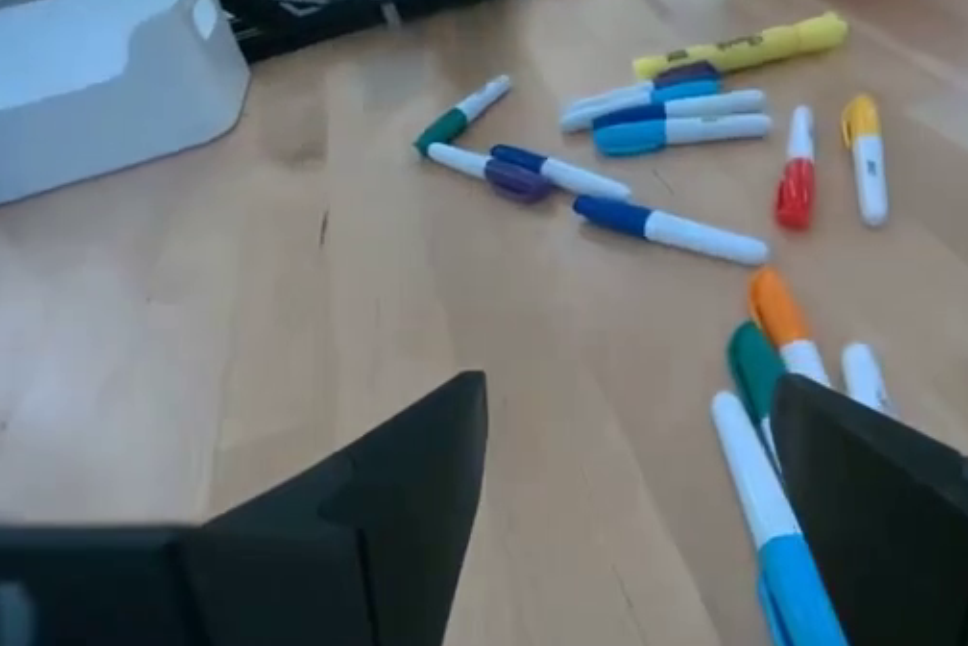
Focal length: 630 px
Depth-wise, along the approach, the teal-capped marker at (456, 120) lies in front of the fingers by 27.6 centimetres.
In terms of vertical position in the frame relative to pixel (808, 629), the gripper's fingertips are further up.
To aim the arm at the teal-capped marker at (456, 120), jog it 7.9 centimetres to the left and 2.8 centimetres up.
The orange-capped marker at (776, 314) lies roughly 12.0 centimetres from the fingertips.
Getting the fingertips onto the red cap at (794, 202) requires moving 7.9 centimetres to the right, 0.5 centimetres up and 15.8 centimetres forward.
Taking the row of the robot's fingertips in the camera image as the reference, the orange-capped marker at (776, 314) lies above it.
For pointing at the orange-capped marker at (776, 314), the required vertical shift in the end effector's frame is down.
